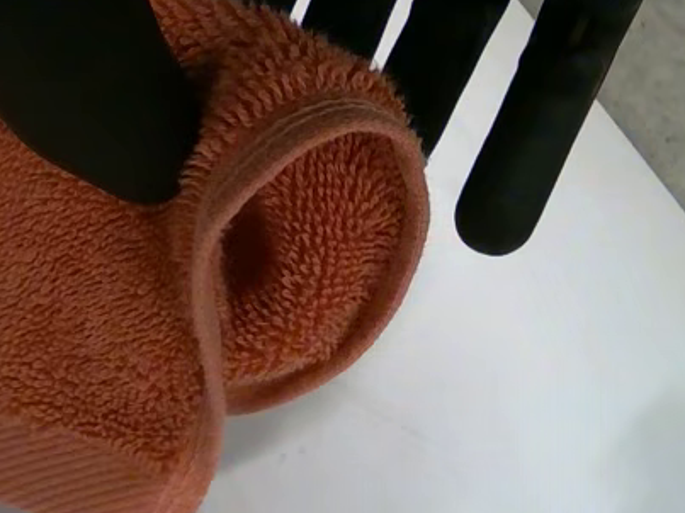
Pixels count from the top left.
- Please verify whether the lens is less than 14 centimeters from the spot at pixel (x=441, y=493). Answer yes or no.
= No
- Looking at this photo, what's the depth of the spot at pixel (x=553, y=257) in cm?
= 37.0
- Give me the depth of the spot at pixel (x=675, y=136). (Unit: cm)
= 60.2
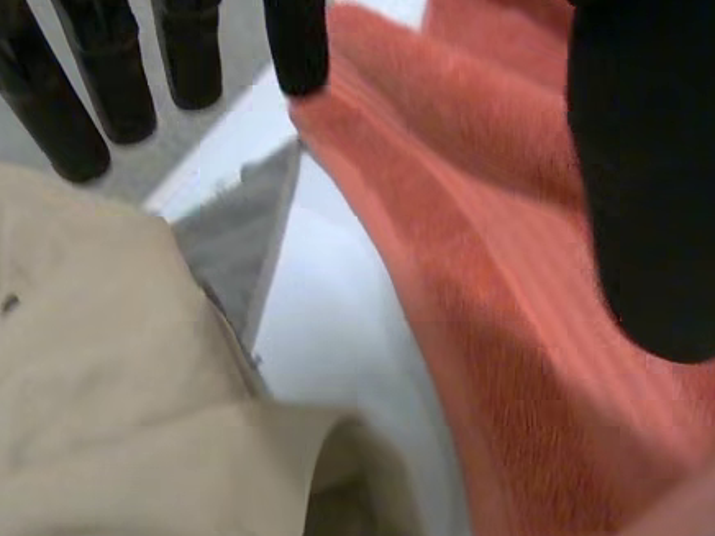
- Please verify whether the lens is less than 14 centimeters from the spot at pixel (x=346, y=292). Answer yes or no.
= No
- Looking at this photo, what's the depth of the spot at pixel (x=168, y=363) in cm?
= 24.7
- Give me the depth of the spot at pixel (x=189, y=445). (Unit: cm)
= 23.0
